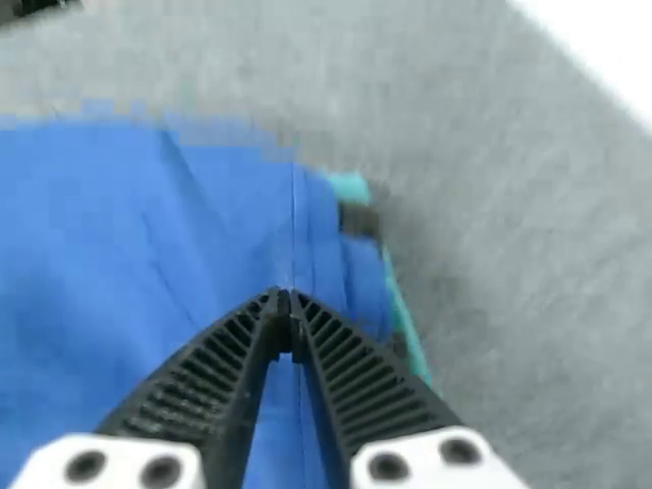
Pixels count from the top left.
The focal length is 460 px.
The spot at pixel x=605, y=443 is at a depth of 21.3 cm.
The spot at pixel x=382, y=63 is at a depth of 28.4 cm.
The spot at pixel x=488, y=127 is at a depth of 26.9 cm.
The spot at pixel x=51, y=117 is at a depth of 27.3 cm.
